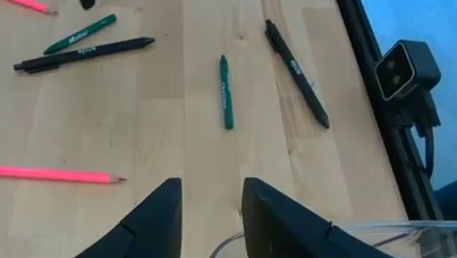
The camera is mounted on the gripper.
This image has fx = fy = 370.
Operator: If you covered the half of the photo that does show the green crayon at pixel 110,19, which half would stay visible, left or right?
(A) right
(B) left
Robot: (A)
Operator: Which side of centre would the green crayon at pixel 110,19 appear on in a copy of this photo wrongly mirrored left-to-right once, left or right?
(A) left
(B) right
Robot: (B)
